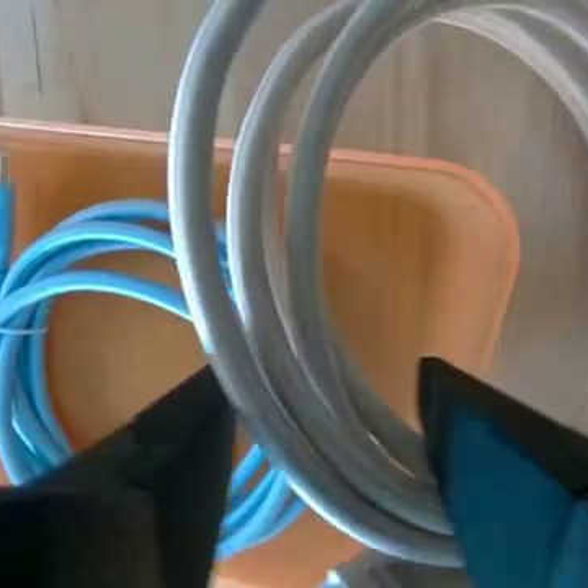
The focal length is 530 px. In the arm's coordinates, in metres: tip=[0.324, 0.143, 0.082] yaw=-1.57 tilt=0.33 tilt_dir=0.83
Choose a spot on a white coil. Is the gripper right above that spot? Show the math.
White coil: at (309, 466)
Going straight down, the gripper lands at: (337, 392)
Gap right in the picture ≈ -0.002 m
Gap up in the picture ≈ -0.008 m
Picture right, in the arm's axes = (cos(yaw), sin(yaw)) = (cos(-1.57), sin(-1.57)) = (0.001, -1.000)
Picture up, in the arm's axes = (-sin(yaw), cos(yaw)) = (1.000, 0.001)
Move = gap right × picture right + gap up × picture up = -0.002 × (0.001, -1.000) + (-0.008) × (1.000, 0.001) = (-0.008, 0.002) m
New position = tip + move = (0.324, 0.143) + (-0.008, 0.002) = (0.316, 0.145) m
Length of the move = √((-0.008)² + 0.002²) = 0.008 m
Lined up (within 0.02 m)? 0.008 < 0.02, so yes
